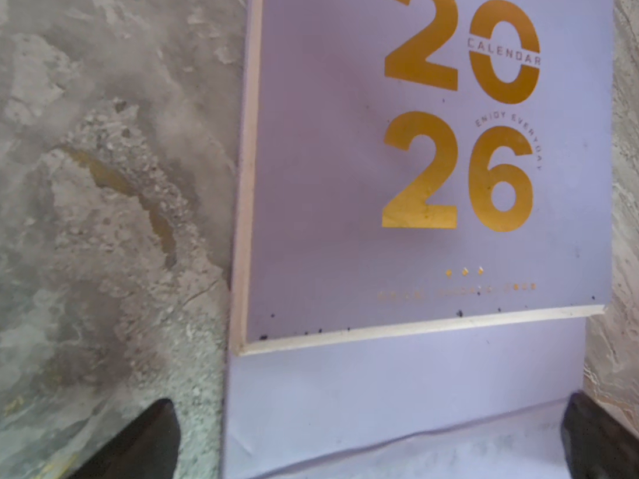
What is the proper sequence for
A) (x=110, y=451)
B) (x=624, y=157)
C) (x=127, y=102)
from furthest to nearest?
(x=624, y=157)
(x=127, y=102)
(x=110, y=451)

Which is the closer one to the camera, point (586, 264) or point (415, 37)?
point (415, 37)

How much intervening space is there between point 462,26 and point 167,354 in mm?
134

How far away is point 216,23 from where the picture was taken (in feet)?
0.374

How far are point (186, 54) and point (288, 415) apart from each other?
103 millimetres

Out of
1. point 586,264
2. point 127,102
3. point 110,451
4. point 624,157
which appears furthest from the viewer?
point 624,157

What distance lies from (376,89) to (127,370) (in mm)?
101

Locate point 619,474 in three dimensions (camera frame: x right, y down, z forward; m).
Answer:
(0.057, 0.041, 0.072)

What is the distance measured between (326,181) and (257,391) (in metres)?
0.060

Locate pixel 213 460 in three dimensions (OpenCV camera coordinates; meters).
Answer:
(-0.029, 0.059, 0.126)

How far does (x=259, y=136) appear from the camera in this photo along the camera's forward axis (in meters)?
0.106

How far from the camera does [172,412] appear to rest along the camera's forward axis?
10.2 centimetres

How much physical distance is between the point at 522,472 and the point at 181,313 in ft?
0.475

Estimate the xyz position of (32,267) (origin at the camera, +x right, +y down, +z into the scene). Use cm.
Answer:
(-6.9, 0.6, 10.8)

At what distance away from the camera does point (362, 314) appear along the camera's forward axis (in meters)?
0.120

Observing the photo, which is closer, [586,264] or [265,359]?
[265,359]

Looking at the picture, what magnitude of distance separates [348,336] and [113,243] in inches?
2.68

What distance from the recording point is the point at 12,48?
0.102 metres

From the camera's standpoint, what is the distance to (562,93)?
5.54 inches

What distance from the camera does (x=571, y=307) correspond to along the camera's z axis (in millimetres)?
149

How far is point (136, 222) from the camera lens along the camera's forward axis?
11.4 cm

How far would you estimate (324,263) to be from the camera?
0.115m
